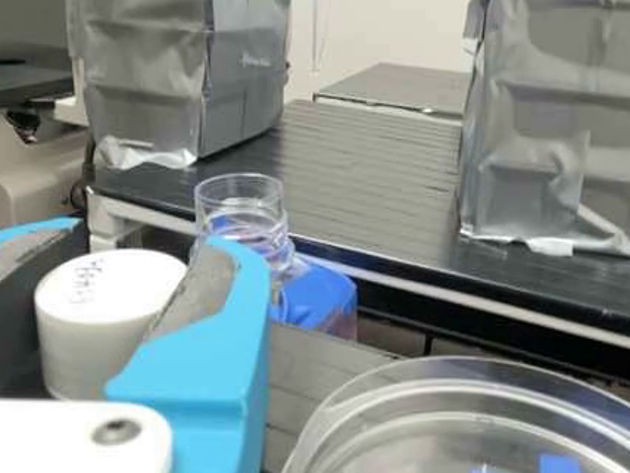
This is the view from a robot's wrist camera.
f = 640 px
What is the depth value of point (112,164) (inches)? 15.3
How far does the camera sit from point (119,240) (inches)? 13.0
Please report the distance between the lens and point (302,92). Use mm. 1214
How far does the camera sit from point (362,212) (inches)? 12.5
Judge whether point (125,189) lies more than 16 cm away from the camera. yes
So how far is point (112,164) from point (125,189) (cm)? 7.6
